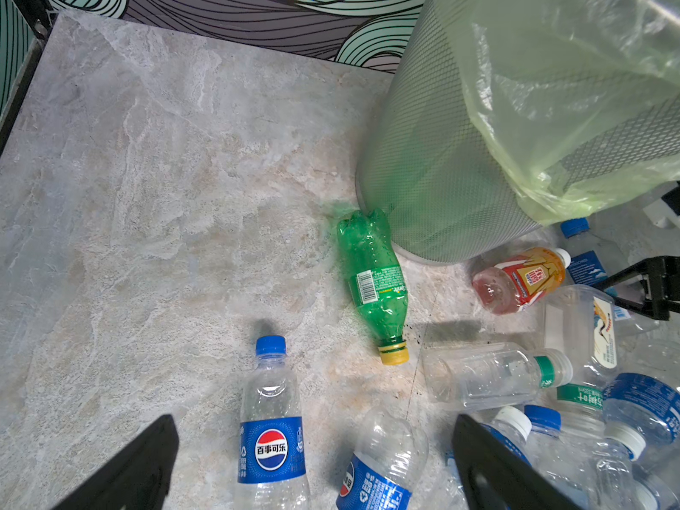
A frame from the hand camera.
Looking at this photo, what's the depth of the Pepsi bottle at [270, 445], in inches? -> 8.9in.
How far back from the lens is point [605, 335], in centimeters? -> 36.5cm.
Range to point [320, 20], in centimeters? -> 46.4cm.
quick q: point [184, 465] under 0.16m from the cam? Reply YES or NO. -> NO.
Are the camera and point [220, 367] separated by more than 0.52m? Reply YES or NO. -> NO.
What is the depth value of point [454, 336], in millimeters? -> 376mm.
